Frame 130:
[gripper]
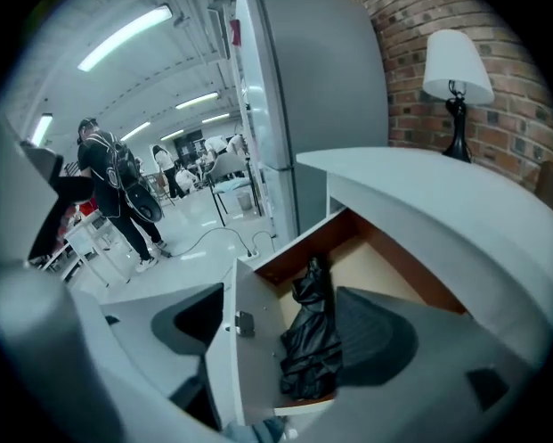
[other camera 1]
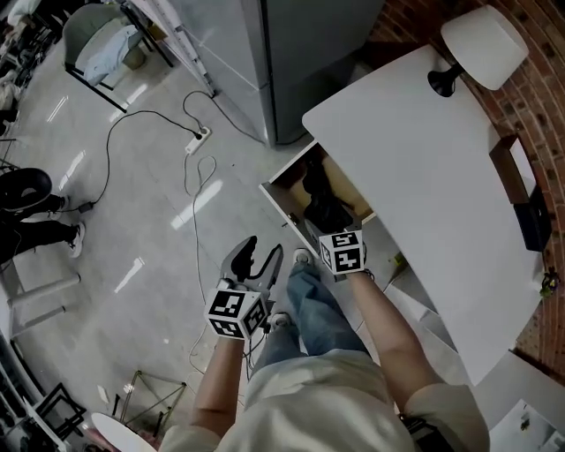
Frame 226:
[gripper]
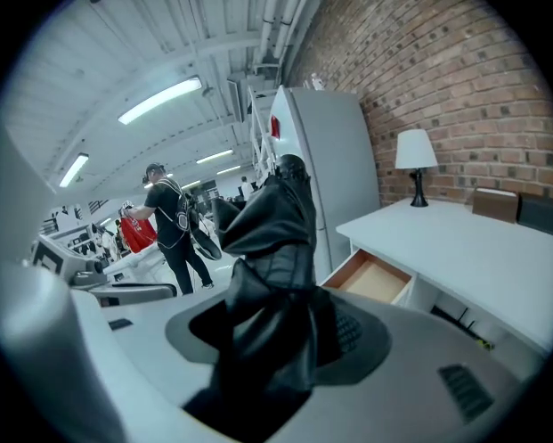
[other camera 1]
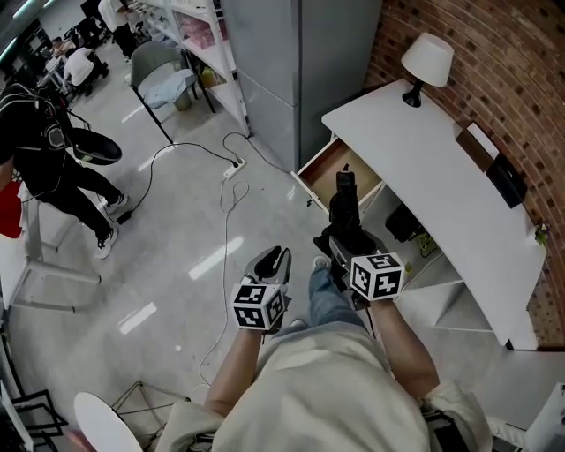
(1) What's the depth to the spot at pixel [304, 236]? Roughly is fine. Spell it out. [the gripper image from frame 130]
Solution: Twenty-nine centimetres
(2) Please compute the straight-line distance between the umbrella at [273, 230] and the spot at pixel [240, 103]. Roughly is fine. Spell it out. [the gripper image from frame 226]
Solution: Two hundred seventy-three centimetres
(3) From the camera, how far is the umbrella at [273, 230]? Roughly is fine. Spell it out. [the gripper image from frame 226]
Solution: Nine centimetres
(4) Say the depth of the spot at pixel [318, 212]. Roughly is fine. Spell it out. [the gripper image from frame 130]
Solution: Fifty-four centimetres
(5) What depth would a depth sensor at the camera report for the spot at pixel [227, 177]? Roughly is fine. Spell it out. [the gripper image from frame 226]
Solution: Three hundred fifty-three centimetres
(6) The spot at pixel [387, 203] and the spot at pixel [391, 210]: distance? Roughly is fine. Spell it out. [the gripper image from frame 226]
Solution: Thirty-six centimetres
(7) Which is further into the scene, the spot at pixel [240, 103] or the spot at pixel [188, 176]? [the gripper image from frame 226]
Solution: The spot at pixel [188, 176]
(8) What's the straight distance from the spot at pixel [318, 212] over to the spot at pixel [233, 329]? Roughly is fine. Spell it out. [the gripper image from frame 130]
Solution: Forty-nine centimetres
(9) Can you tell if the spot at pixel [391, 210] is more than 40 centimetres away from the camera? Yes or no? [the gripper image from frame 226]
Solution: Yes
